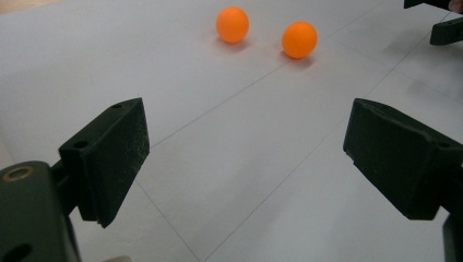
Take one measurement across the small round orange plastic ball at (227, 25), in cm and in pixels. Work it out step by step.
True size ~ 3.7 cm
Edge pixels: (216, 25), (248, 25)
Size in pixels = 248 - 216 = 32 px
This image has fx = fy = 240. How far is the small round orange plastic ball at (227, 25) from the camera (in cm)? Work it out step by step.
Distance = focal length * true size / size in pixels = 240 * 3.7 / 32 = 27.8 cm
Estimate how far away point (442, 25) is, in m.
0.237
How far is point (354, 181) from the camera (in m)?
0.187
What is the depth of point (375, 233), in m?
0.163
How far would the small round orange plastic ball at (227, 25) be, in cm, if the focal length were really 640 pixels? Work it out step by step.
Distance = focal length * true size / size in pixels = 640 * 3.7 / 32 = 74.0 cm
